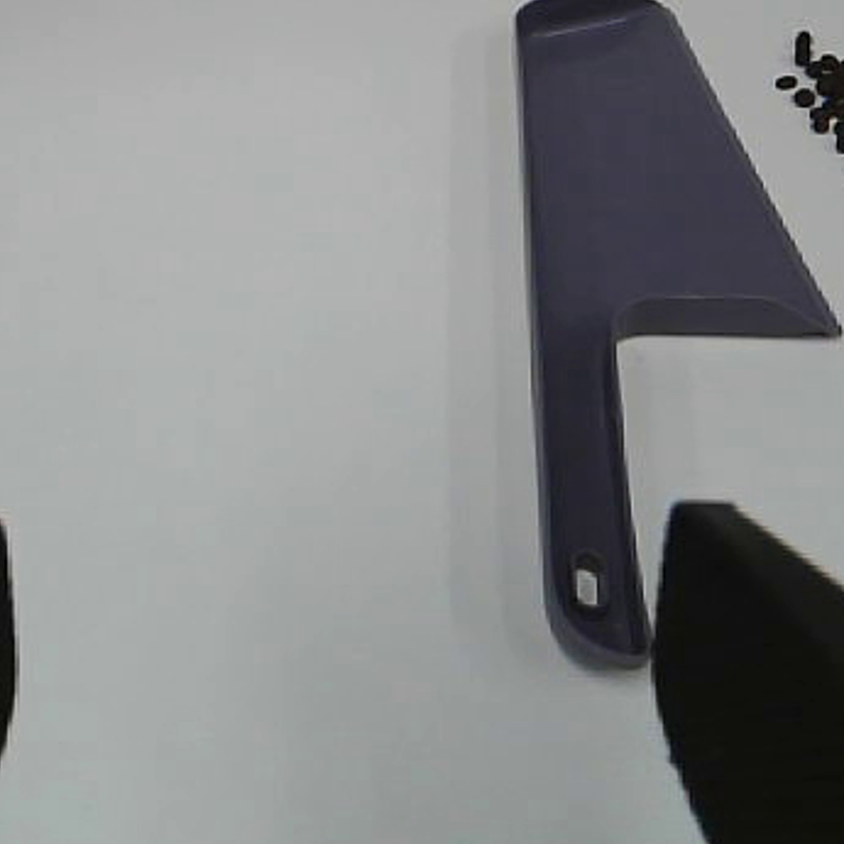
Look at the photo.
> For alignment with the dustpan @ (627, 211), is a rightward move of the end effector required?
Yes
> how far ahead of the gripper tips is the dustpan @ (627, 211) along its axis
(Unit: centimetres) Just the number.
34.5
